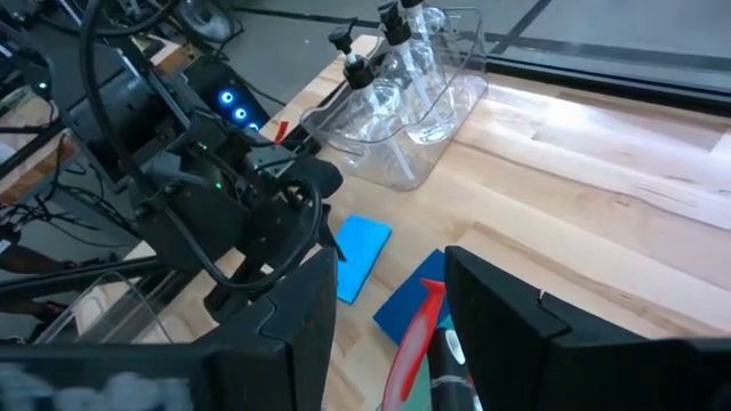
In the picture from the camera on the wrist, what's the up/down difference between the red brush handle seen at [414, 331] and the gripper's direction line? A rough figure will do.
130 millimeters down
Determine whether the red brush handle seen at [414, 331] is positioned to the right of the gripper in the frame.
yes
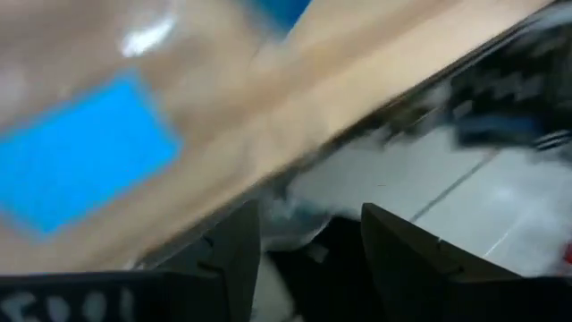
Determine whether the blue sponge is positioned to the right of the gripper in the frame.
no
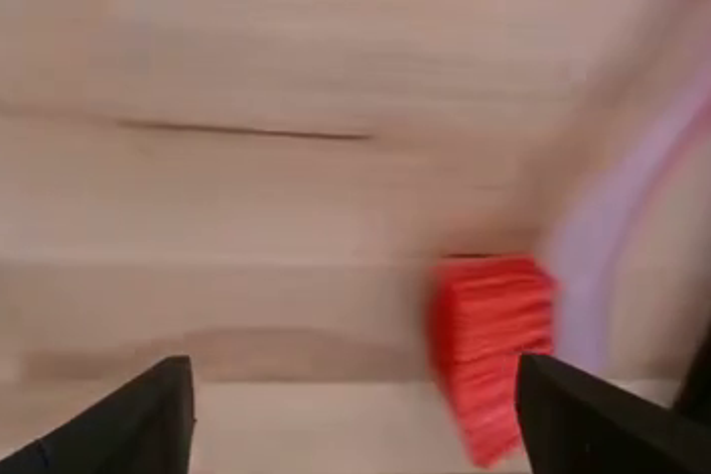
Determine whether the pale handle seen at [675, 122] is positioned to the right of the gripper in the frame.
yes
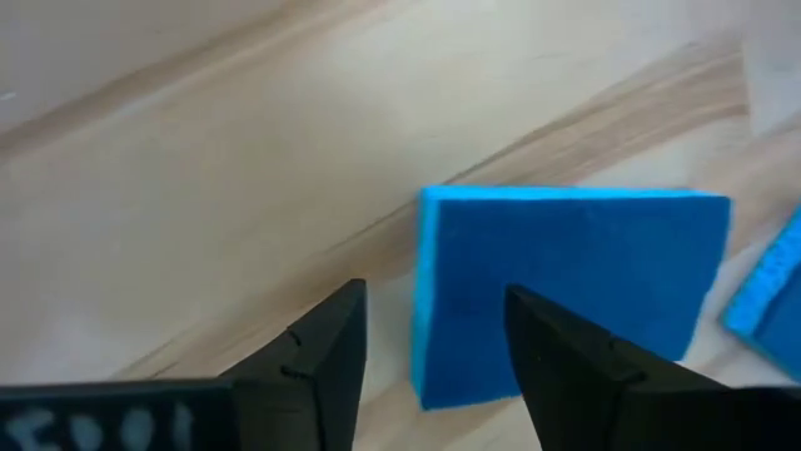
Determine whether the flat blue sponge seen at [570, 282] is positioned to the right of the gripper in the frame.
yes
